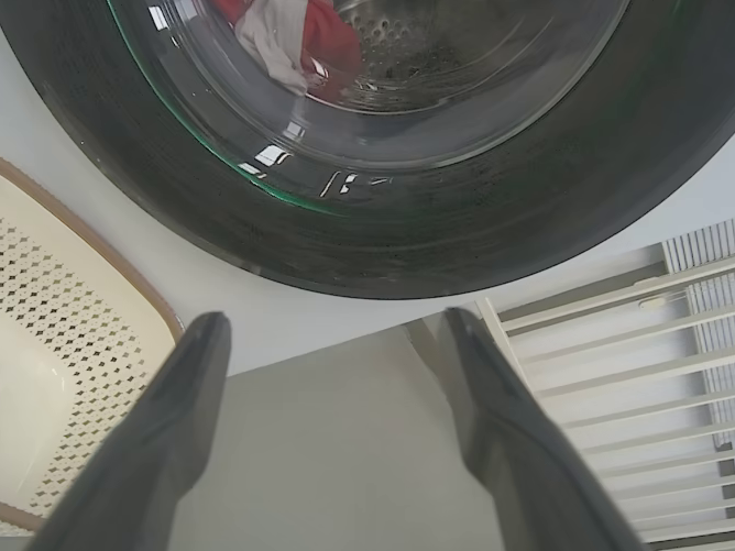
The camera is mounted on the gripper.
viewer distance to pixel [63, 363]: 20.2 inches
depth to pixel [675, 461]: 71.6 inches
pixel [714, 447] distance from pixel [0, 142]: 80.9 inches
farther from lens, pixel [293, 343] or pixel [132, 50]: pixel [293, 343]
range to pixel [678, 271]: 55.0 inches
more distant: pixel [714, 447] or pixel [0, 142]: pixel [714, 447]
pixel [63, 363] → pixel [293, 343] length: 9.0 inches
